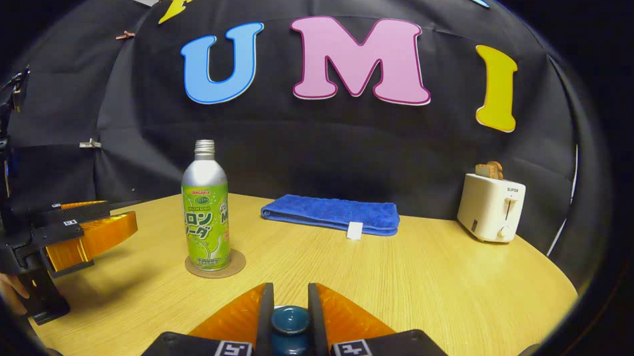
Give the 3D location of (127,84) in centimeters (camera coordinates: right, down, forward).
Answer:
(-73.8, -46.6, 53.4)

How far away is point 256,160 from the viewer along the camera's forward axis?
0.601 meters

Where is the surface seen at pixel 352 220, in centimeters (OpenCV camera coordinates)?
(7.3, 9.7, 42.9)

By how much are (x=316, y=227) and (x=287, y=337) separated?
1.141 feet

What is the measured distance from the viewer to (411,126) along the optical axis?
1.526ft

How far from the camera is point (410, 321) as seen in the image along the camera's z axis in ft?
0.488

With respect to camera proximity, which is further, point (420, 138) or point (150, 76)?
point (150, 76)

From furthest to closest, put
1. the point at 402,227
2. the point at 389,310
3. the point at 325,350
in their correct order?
the point at 402,227 → the point at 389,310 → the point at 325,350

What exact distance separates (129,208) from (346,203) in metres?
0.643

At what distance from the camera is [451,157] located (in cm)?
46.2

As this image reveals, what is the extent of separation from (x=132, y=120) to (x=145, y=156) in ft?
0.619

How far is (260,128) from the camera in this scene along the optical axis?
0.563 m

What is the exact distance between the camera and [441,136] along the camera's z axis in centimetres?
45.2

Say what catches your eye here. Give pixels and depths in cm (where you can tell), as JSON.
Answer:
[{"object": "water bottle", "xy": [206, 207]}, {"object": "wooden table", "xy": [429, 282], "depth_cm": 21.6}, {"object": "dark teal teacup lid", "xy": [289, 321], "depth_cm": 8.7}]

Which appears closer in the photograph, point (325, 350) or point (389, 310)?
point (325, 350)

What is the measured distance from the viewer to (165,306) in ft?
0.440

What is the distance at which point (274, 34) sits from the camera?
456 millimetres

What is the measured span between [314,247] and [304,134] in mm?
332
